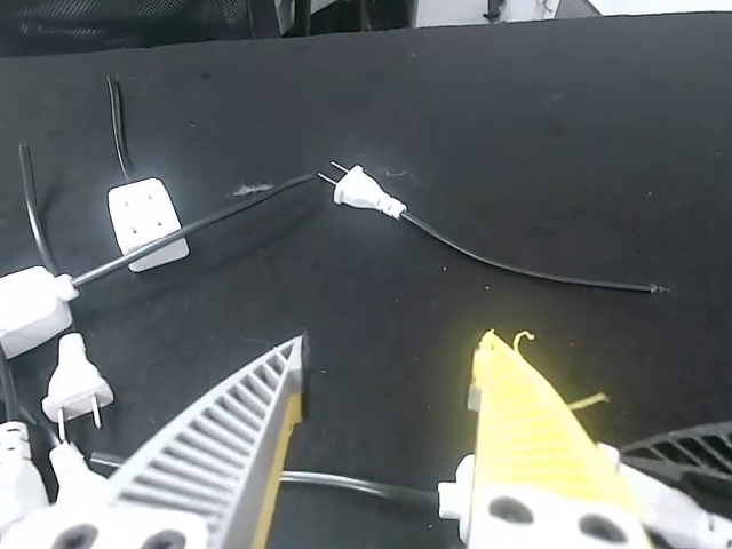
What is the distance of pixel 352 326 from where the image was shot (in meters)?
0.246

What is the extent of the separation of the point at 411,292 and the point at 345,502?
0.104m

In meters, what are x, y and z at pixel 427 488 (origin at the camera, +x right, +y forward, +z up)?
(0.029, 0.200, -0.085)

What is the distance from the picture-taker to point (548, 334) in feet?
0.799

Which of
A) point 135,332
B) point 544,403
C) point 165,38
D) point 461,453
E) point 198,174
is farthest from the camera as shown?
point 165,38

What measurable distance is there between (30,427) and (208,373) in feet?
0.232

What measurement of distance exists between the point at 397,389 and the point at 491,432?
0.137m

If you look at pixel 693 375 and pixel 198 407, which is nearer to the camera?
pixel 198 407

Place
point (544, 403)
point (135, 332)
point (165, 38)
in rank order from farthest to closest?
1. point (165, 38)
2. point (135, 332)
3. point (544, 403)

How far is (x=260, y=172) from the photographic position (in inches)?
12.54

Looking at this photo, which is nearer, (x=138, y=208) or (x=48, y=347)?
(x=48, y=347)

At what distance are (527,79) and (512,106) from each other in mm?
38

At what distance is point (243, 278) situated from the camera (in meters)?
0.265

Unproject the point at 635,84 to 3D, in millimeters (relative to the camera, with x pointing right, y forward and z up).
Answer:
(204, 377, 132)

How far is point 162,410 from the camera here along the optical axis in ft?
0.720

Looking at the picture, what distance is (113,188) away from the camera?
309mm

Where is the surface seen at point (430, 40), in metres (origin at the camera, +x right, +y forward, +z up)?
(0.063, 0.421, 0.182)

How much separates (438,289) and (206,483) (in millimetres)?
193

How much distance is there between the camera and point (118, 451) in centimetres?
20.8

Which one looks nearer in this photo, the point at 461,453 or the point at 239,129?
the point at 461,453

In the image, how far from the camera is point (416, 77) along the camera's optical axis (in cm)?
38.7

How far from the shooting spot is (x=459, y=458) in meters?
0.207

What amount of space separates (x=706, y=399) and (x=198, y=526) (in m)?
0.231
